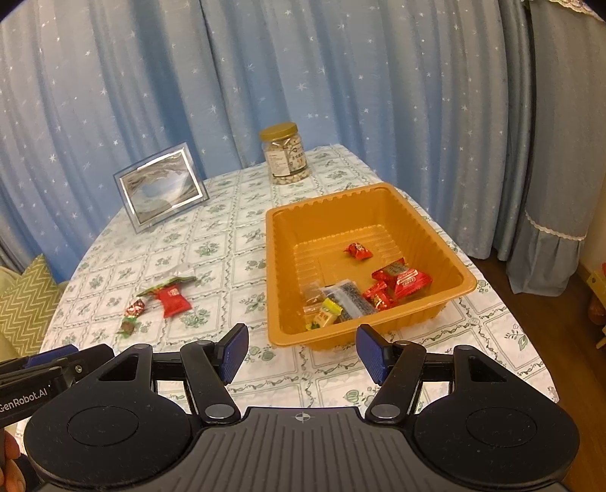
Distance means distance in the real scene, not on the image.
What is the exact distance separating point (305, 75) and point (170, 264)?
692mm

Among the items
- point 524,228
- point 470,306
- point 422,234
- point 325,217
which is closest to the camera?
point 470,306

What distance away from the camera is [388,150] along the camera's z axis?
100.9 centimetres

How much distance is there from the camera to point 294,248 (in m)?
0.477

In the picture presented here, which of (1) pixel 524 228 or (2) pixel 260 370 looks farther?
(1) pixel 524 228

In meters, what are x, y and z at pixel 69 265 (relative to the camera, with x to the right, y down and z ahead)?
(-1.121, 0.015, 1.039)

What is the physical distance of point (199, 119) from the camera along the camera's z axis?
0.770 metres

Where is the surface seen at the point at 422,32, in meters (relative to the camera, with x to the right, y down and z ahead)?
(0.426, -0.809, 0.684)

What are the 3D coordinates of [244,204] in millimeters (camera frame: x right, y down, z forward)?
(-134, -137, 655)

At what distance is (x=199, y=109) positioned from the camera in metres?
0.750

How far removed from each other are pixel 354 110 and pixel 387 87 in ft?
0.510

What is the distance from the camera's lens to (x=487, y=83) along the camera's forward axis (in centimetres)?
81.1

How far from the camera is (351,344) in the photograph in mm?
308

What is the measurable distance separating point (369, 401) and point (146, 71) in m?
1.043

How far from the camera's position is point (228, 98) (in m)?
0.766

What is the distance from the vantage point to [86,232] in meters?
0.941

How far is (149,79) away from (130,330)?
2.640ft

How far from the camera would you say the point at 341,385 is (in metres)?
0.273

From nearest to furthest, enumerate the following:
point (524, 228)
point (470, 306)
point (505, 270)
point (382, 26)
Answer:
point (470, 306)
point (382, 26)
point (524, 228)
point (505, 270)

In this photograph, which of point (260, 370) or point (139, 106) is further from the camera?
point (139, 106)

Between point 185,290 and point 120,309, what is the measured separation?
0.146m

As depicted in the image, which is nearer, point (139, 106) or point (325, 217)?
point (325, 217)

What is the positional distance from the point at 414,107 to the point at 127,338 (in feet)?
3.412
